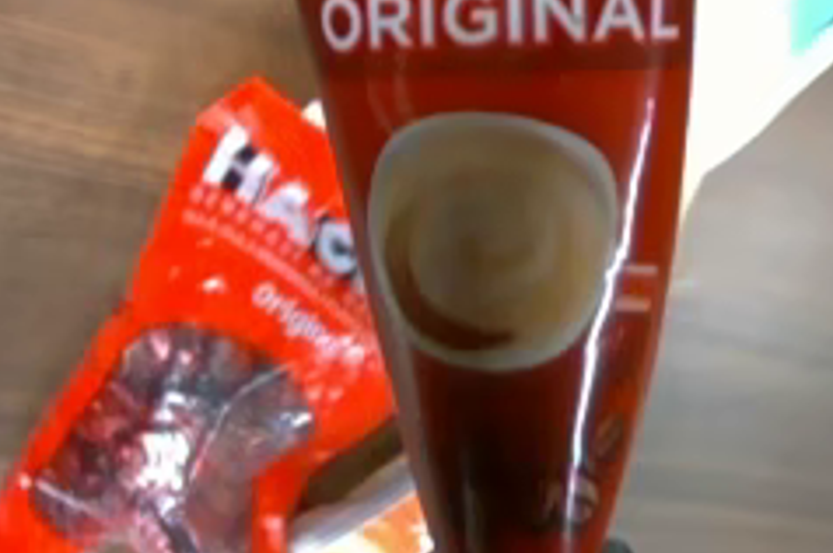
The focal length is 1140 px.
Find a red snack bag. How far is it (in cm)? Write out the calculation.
Location: (225, 390)
Opposite edges: (99, 334), (338, 451)
Apparent span = √((338 - 99)² + (451 - 334)²) = 266 px
Physical span ≈ 7.7 cm
Distance from the camera = focal length × physical span / apparent span = 1140 × 7.7 / 266 = 33.0 cm
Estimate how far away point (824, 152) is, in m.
0.439
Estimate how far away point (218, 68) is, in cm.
32.7
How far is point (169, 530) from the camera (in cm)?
29.9
